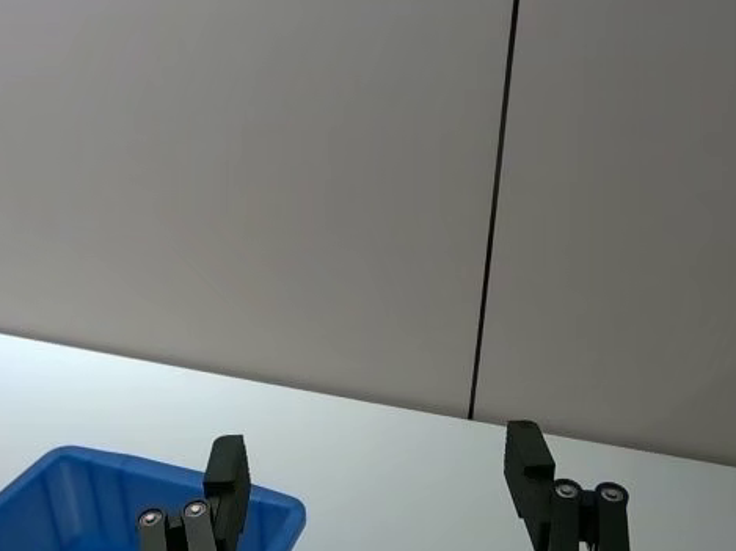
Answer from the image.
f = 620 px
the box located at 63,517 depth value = 39.7cm
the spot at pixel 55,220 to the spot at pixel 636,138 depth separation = 17.1cm
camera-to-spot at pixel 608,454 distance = 52.1cm
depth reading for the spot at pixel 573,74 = 45.1cm
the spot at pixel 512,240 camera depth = 50.6cm
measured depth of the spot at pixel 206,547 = 13.8cm
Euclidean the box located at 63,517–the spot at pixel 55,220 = 33.4cm
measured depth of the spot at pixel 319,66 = 50.1cm
